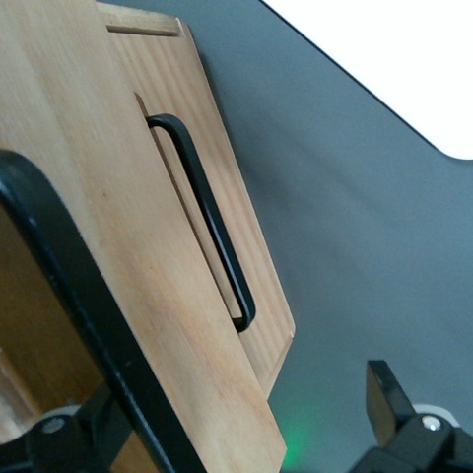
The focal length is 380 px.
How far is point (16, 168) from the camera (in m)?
0.10
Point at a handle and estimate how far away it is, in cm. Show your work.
Pixel: (168, 122)
Edges: (162, 114), (251, 321)
Apparent span = √((251 - 162)² + (321 - 114)²) = 225 px
Real span ≈ 15.8 cm
Depth = focal length × real span / apparent span = 380 × 15.8 / 225 = 26.7 cm
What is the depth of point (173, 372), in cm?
16.8
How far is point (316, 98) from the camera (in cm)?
32.9
